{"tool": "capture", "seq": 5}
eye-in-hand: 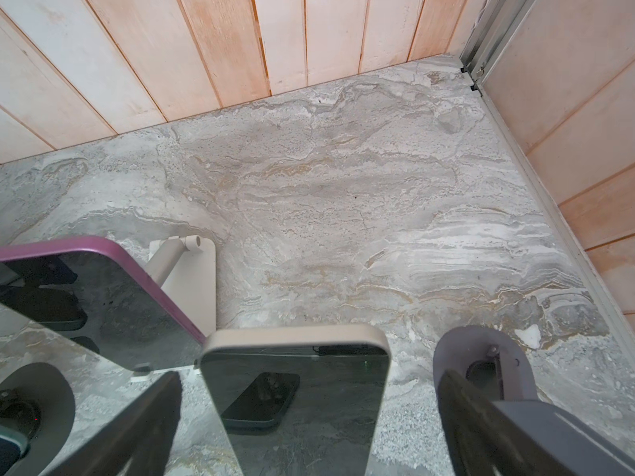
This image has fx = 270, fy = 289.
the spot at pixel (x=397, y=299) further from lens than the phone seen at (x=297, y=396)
yes

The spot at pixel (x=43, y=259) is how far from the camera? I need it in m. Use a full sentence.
The camera sees the spot at pixel (x=43, y=259) at a depth of 0.109 metres.

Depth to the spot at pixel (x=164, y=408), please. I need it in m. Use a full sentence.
The range from the camera to the spot at pixel (x=164, y=408) is 0.082 metres.

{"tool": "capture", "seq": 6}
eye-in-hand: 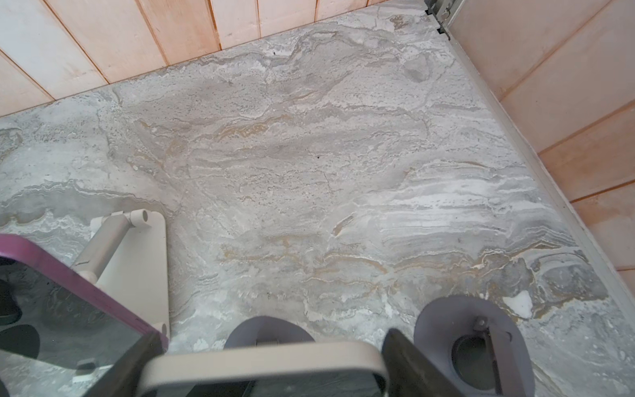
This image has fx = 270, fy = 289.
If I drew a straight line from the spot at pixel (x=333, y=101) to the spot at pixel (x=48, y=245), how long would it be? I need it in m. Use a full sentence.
Taking depth into account, the spot at pixel (x=333, y=101) and the spot at pixel (x=48, y=245) are 0.299 metres apart.

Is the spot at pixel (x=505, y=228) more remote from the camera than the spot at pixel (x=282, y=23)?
no

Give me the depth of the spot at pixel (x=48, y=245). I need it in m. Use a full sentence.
Judging by eye, the spot at pixel (x=48, y=245) is 0.207 metres from the camera.

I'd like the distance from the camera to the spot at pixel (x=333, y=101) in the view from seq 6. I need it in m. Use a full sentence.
The camera sees the spot at pixel (x=333, y=101) in the view from seq 6 at a depth of 0.284 metres.

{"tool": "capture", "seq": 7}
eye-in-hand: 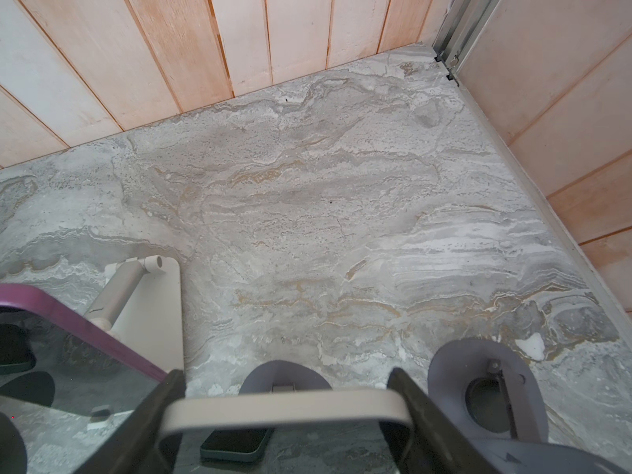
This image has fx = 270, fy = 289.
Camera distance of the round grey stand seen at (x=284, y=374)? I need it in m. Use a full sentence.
The round grey stand seen at (x=284, y=374) lies at roughly 0.210 metres from the camera.

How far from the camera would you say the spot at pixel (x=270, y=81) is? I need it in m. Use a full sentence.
The distance from the camera to the spot at pixel (x=270, y=81) is 0.310 metres.

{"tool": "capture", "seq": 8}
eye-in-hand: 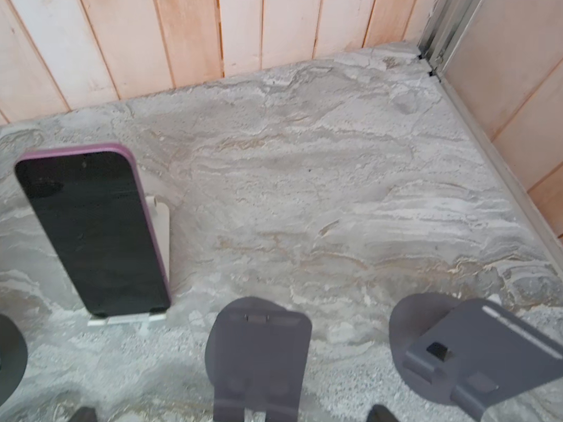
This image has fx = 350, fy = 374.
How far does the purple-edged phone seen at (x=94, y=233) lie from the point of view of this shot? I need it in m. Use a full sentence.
The depth of the purple-edged phone seen at (x=94, y=233) is 0.221 metres.

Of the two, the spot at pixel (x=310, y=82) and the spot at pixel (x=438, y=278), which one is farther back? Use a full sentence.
When the spot at pixel (x=310, y=82) and the spot at pixel (x=438, y=278) are compared by camera distance, the farther is the spot at pixel (x=310, y=82).

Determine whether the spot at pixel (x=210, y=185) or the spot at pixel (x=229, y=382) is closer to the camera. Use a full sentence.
Measured from the camera, the closer of the spot at pixel (x=210, y=185) and the spot at pixel (x=229, y=382) is the spot at pixel (x=229, y=382).

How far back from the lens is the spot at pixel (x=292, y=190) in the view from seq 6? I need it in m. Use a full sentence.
The distance from the camera to the spot at pixel (x=292, y=190) in the view from seq 6 is 0.251 metres.

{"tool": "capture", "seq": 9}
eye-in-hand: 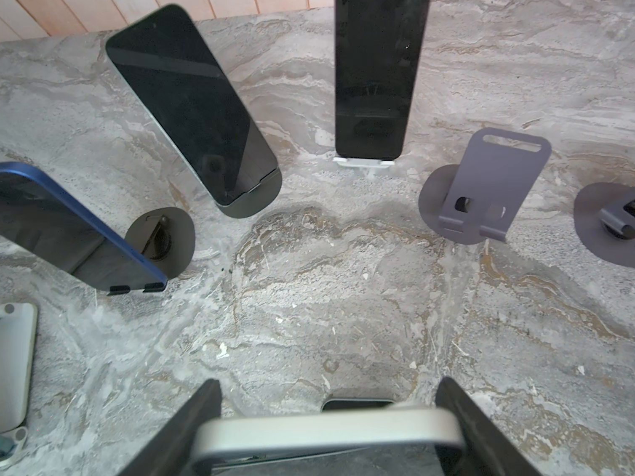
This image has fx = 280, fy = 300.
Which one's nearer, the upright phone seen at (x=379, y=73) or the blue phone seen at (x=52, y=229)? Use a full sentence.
Of the upright phone seen at (x=379, y=73) and the blue phone seen at (x=52, y=229), the one in front from the camera's view is the blue phone.

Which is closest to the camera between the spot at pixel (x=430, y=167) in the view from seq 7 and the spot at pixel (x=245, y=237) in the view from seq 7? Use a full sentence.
In the comparison between the spot at pixel (x=430, y=167) in the view from seq 7 and the spot at pixel (x=245, y=237) in the view from seq 7, the closer to the camera is the spot at pixel (x=245, y=237) in the view from seq 7.

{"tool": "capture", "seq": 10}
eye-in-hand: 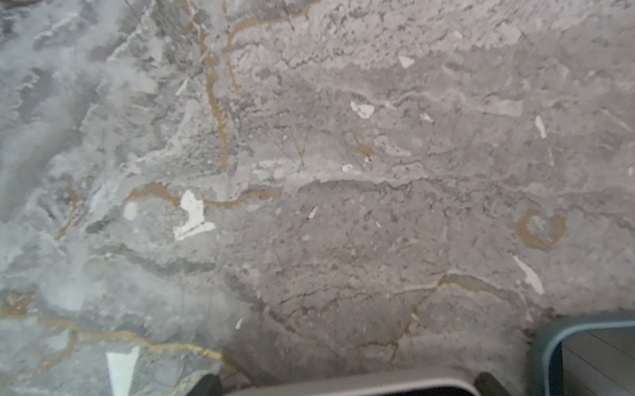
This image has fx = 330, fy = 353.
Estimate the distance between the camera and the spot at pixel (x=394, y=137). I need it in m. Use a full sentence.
The distance between the lens and the spot at pixel (x=394, y=137) is 0.100 metres.

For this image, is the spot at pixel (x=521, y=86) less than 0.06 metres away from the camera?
no

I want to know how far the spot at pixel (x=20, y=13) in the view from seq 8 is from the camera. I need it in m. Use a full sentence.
The distance between the lens and the spot at pixel (x=20, y=13) in the view from seq 8 is 0.321 metres.

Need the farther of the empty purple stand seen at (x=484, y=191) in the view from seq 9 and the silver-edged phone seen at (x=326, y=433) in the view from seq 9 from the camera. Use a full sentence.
Of the two, the empty purple stand seen at (x=484, y=191) in the view from seq 9 and the silver-edged phone seen at (x=326, y=433) in the view from seq 9, the farther is the empty purple stand.

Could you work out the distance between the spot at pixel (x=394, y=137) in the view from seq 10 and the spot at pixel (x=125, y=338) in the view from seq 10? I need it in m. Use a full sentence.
The actual distance between the spot at pixel (x=394, y=137) in the view from seq 10 and the spot at pixel (x=125, y=338) in the view from seq 10 is close to 0.099 metres.

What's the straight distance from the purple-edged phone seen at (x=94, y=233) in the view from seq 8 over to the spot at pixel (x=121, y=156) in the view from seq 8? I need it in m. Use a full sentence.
The straight-line distance between the purple-edged phone seen at (x=94, y=233) in the view from seq 8 and the spot at pixel (x=121, y=156) in the view from seq 8 is 0.061 metres.

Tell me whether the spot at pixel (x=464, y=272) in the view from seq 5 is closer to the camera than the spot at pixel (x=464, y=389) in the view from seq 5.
no

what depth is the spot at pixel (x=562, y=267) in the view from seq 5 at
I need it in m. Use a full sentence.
Looking through the camera, the spot at pixel (x=562, y=267) in the view from seq 5 is about 0.261 metres away.

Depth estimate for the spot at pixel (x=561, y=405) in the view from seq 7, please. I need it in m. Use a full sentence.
The spot at pixel (x=561, y=405) in the view from seq 7 has a depth from the camera of 0.224 metres.

